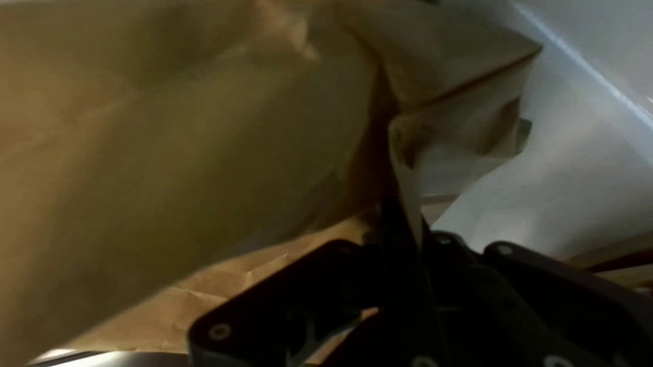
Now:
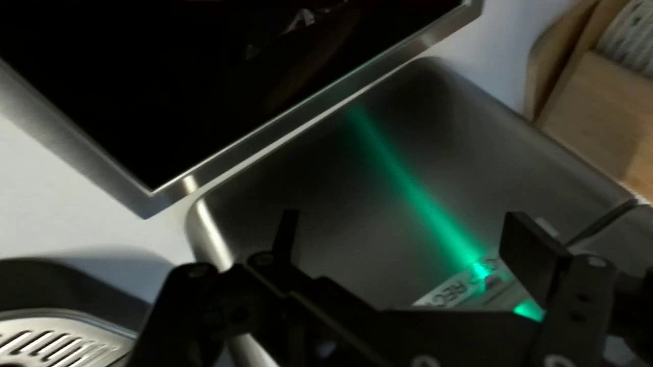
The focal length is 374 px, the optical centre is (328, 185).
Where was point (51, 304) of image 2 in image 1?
out of view
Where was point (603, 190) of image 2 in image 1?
out of view
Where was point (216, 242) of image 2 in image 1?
out of view
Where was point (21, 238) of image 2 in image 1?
out of view
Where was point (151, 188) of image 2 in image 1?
out of view
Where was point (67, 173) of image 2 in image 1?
out of view
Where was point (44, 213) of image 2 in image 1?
out of view
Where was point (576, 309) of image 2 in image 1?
on the gripper
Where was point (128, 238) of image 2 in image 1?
out of view
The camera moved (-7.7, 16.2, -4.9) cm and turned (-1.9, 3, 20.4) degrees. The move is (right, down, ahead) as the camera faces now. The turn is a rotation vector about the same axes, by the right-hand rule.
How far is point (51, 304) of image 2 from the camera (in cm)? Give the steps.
In image 1: out of view, so can't triangulate
Depth by eye ≈ 23.8 cm
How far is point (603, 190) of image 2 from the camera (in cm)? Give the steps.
In image 1: out of view, so can't triangulate
Depth by eye ≈ 21.2 cm
